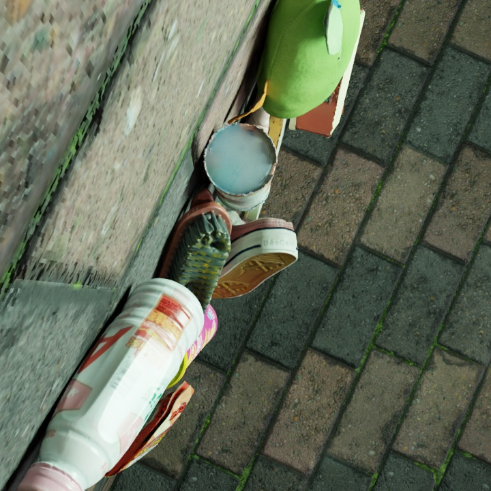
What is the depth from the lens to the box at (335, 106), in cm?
86.7
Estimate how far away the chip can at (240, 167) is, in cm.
68.0
